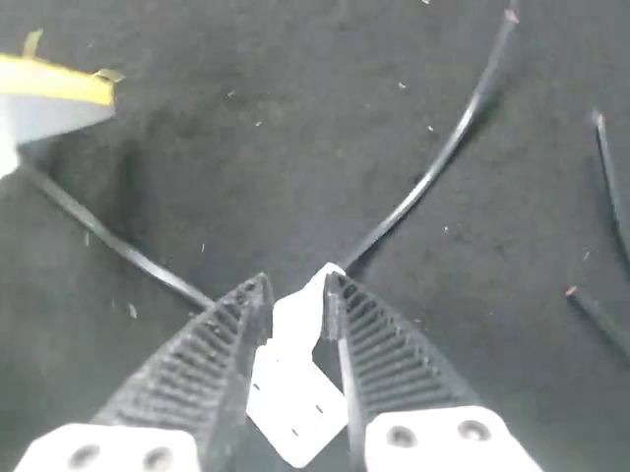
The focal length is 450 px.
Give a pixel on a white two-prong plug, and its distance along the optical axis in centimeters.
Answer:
(303, 308), 18.4 centimeters

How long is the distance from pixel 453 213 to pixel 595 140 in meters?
0.068

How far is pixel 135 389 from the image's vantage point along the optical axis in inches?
3.36

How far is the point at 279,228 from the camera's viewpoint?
193 mm

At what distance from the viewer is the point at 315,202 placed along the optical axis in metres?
0.193

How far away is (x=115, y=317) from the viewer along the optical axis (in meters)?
0.191

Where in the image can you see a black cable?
(433, 167)

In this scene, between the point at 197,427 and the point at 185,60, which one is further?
the point at 185,60

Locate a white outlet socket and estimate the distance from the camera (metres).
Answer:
(293, 414), 0.179 metres

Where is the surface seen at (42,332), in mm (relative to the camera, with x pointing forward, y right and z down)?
(191, -114, 44)

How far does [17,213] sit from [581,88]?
0.253m

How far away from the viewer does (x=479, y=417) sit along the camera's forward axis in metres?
0.080

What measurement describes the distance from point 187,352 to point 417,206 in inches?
4.96

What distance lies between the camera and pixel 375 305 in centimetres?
11.6

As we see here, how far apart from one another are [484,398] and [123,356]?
14.8 centimetres

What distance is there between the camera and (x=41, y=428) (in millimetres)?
184

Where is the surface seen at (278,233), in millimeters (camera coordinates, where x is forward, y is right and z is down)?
(192, -14, 2)

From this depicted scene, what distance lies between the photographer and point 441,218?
19.0 centimetres

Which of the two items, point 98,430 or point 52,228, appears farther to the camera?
point 52,228
